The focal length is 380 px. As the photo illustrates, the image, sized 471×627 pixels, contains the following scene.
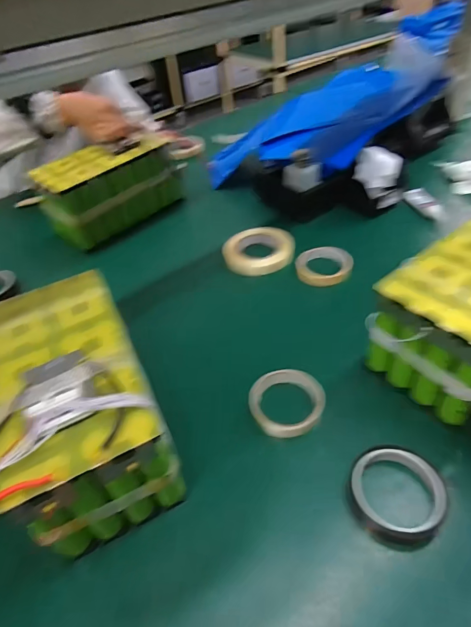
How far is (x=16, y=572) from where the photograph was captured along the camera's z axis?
37.8 cm

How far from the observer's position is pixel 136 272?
2.131 feet

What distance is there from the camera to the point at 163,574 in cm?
37.0

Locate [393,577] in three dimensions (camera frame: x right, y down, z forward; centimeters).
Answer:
(15.9, 26.5, 38.1)

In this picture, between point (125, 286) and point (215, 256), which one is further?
point (215, 256)

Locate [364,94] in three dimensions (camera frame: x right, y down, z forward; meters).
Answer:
(0.330, -0.563, 0.974)

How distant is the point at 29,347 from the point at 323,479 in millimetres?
366

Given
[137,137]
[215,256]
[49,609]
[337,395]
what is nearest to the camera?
[49,609]

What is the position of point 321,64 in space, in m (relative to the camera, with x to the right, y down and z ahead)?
(0.482, -1.401, 2.135)

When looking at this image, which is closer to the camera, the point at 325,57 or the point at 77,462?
the point at 77,462

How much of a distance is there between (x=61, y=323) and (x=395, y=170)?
26.74 inches

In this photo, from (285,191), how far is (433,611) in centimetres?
70.1

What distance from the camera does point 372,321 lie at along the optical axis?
0.482 m

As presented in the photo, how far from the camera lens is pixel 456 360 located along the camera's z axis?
0.393 meters

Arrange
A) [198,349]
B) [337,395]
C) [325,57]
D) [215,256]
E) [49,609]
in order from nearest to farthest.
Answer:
[49,609] → [337,395] → [198,349] → [215,256] → [325,57]

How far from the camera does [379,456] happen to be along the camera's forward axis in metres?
0.414

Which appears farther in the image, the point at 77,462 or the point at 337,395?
the point at 337,395

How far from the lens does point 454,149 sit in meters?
1.010

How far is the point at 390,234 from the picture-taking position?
77.8 centimetres

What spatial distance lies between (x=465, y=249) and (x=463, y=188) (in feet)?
1.535

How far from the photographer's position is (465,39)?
836mm

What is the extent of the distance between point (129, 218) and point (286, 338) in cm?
44.5

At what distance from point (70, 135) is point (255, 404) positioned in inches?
36.13
